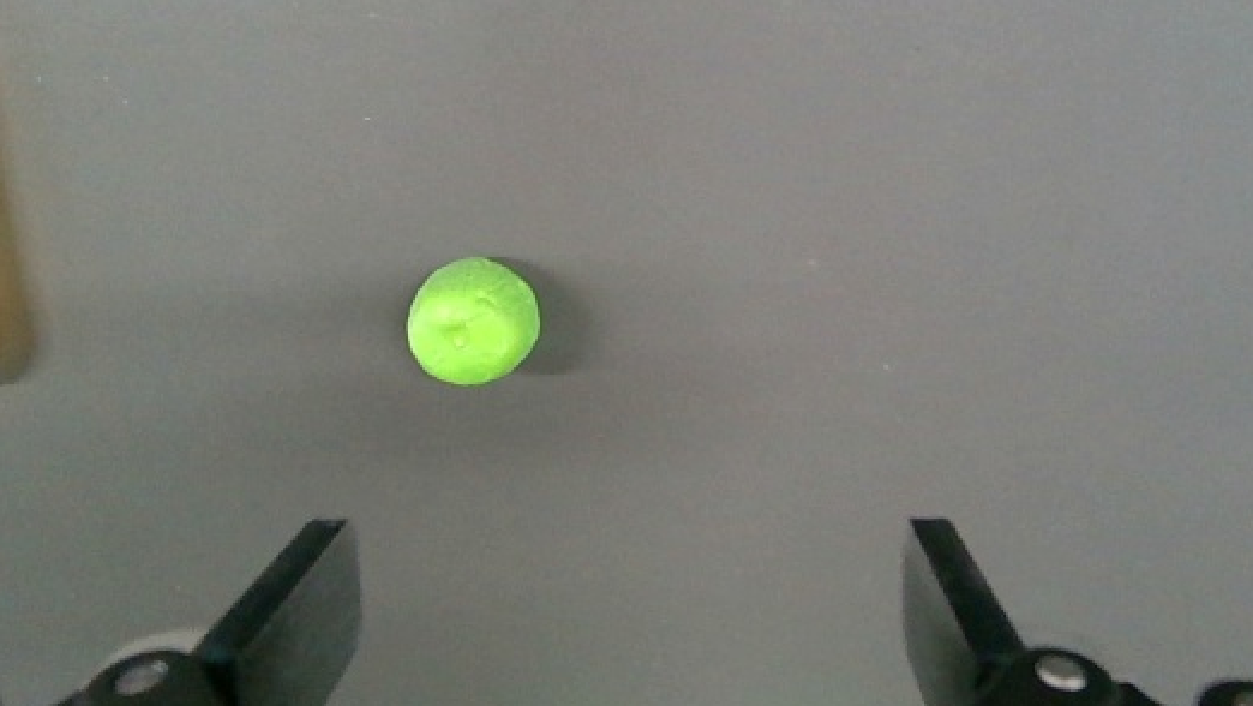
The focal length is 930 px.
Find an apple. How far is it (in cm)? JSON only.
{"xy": [474, 320], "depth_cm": 53.9}
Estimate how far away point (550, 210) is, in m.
0.586
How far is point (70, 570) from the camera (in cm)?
64.6
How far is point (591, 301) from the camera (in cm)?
59.9
